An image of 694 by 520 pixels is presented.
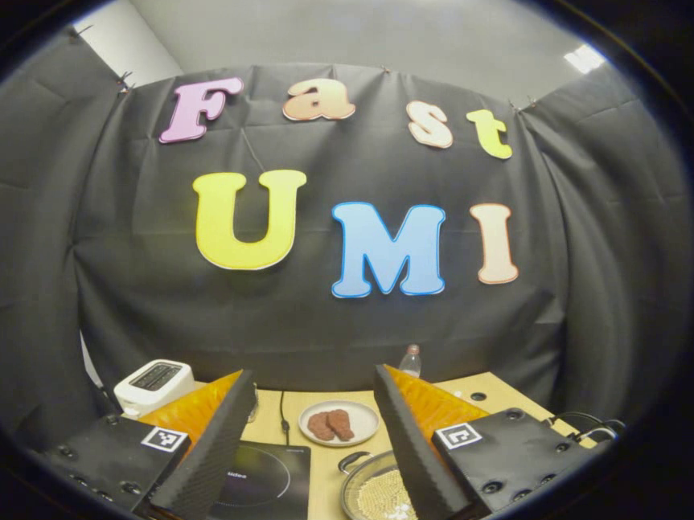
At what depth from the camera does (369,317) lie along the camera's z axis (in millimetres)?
754

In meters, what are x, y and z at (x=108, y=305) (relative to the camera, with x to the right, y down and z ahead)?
(-0.806, 0.187, 0.584)

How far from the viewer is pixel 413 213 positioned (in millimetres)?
753

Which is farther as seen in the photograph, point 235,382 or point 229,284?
point 229,284

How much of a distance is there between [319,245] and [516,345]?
938 millimetres

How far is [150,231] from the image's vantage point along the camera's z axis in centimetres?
61.4

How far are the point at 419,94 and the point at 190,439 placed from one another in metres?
1.148

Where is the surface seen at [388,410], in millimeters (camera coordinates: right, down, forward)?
(24, 86, 110)

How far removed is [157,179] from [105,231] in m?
0.275

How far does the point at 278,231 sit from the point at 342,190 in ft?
0.764

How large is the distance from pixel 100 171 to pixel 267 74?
748 millimetres

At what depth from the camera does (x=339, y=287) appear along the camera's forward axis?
2.390ft

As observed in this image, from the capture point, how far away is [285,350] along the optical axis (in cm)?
72.0

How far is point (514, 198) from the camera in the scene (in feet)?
2.760

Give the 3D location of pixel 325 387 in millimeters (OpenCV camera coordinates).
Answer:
(-57, 480, 755)

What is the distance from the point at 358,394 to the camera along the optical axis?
73.1cm

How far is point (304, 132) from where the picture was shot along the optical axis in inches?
28.04

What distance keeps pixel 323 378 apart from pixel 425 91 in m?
1.265

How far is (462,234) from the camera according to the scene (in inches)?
31.35

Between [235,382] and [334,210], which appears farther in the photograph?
[334,210]

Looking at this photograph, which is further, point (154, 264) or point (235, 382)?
point (154, 264)
